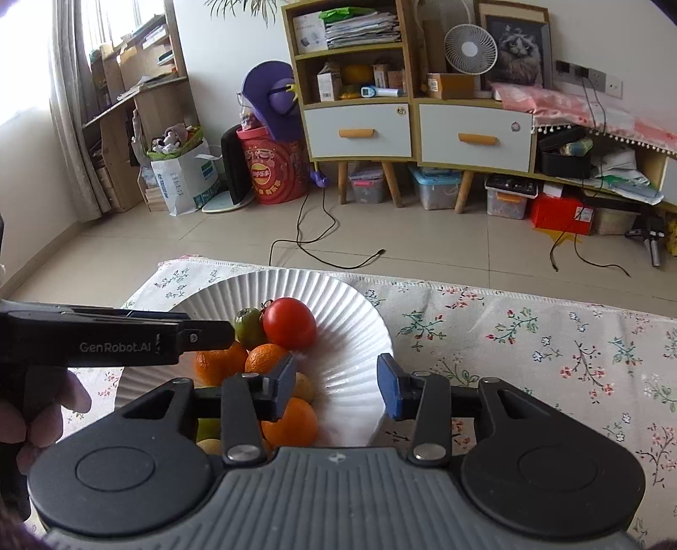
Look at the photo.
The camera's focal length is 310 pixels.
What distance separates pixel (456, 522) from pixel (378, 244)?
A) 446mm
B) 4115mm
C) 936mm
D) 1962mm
C

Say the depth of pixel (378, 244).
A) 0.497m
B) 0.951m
B

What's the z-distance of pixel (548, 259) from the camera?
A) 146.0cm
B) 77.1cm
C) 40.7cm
B

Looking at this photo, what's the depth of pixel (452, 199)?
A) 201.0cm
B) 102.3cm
B

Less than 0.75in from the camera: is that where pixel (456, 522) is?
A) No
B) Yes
A

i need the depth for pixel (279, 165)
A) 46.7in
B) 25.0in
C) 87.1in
A

